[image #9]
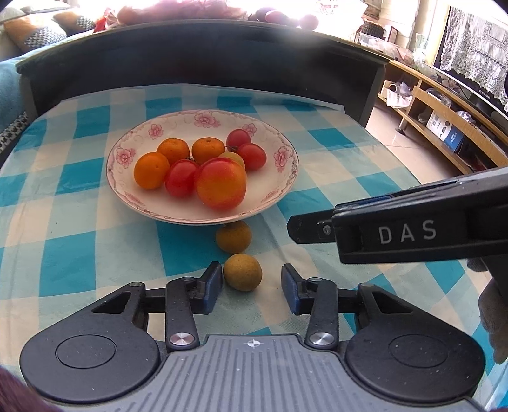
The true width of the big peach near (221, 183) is 4.0 centimetres.
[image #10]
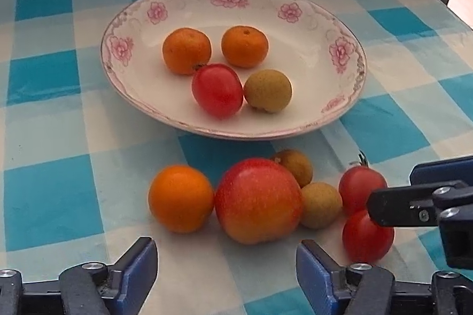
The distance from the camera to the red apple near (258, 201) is 18.6 centimetres.
